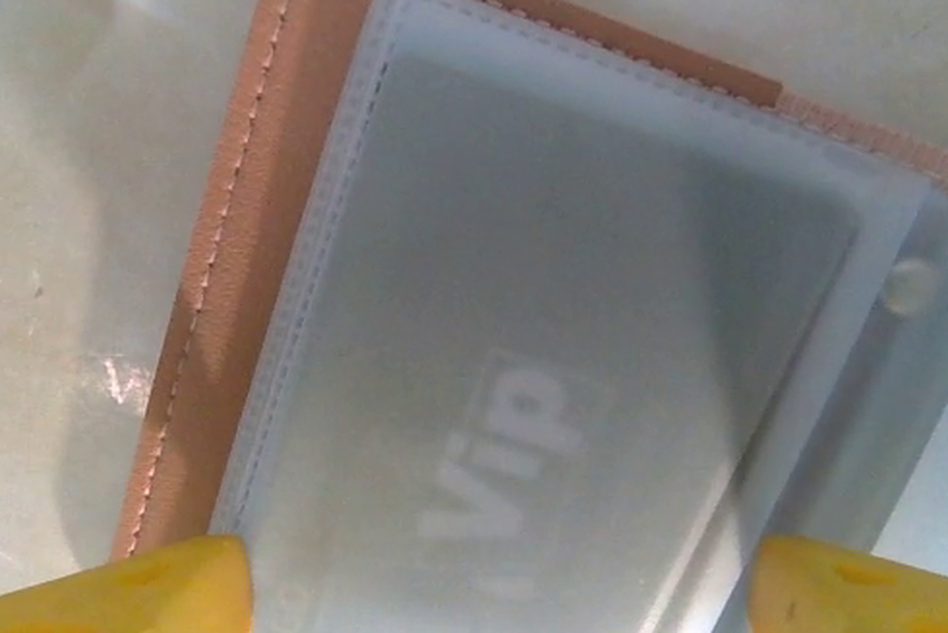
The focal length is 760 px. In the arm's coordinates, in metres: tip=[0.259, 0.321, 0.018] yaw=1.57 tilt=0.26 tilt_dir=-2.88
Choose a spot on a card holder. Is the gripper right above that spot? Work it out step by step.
Card holder: at (237, 221)
Where the gripper would land: (503, 569)
Error right in the picture ≈ -0.033 m
Error up in the picture ≈ 0.043 m
Picture right, in the arm's axes = (cos(yaw), sin(yaw)) = (cos(1.57), sin(1.57)) = (0.001, 1.000)
Picture up, in the arm's axes = (-sin(yaw), cos(yaw)) = (-1.000, 0.001)
Move = error right * picture right + error up * picture up = -0.033 * (0.001, 1.000) + 0.043 * (-1.000, 0.001) = (-0.043, -0.033) m
Goal = tip + move = (0.259, 0.321) + (-0.043, -0.033) = (0.216, 0.288) m
Distance to move = sqrt((-0.043)^2 + (-0.033)^2) = 0.054 m
Lined up (within 0.02 m)? 0.054 >= 0.02, so no
